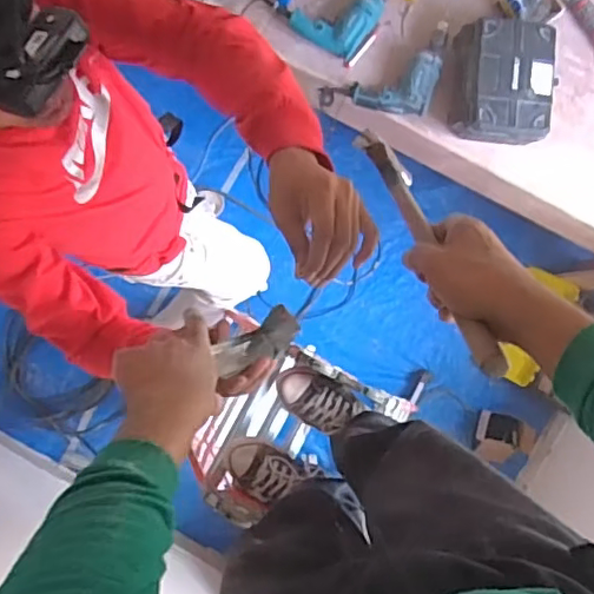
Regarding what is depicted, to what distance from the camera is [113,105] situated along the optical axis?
3.121 feet

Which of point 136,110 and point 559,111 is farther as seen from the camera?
point 559,111

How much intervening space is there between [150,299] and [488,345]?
174.9 cm

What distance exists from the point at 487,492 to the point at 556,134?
1.242 metres

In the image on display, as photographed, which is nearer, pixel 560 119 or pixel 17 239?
pixel 17 239

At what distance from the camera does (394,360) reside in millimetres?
2217

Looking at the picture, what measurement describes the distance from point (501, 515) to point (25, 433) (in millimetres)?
1867

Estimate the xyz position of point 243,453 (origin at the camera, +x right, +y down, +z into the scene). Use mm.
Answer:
(-102, 298, 1266)

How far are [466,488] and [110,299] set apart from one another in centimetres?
57.5

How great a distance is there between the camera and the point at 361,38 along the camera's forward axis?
4.984 ft

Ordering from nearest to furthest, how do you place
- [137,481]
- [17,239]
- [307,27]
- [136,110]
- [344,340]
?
1. [137,481]
2. [17,239]
3. [136,110]
4. [307,27]
5. [344,340]

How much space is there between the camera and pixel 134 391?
579 mm

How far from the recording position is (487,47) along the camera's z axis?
1440 mm

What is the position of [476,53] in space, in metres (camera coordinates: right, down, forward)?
(0.403, -0.546, 1.459)

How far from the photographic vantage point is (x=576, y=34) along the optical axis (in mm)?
1570

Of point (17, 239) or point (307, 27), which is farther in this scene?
point (307, 27)

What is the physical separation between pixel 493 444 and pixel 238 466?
1169 mm

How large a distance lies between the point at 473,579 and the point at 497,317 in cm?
20.3

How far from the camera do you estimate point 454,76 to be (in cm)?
152.1

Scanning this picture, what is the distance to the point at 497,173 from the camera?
1631 millimetres

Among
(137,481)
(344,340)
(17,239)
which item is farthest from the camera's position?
(344,340)

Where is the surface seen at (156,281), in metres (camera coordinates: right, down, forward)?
(-0.280, -0.031, 1.341)

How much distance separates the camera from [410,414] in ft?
7.050
